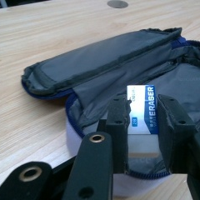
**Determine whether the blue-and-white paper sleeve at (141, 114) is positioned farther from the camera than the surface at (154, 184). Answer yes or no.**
no

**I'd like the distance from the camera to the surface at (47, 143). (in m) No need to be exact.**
0.19 m

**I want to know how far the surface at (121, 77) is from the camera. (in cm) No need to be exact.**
22 cm

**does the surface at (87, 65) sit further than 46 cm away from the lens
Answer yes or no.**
no

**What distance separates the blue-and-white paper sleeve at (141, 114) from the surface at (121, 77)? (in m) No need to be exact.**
0.12 m

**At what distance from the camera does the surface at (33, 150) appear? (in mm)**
184 mm

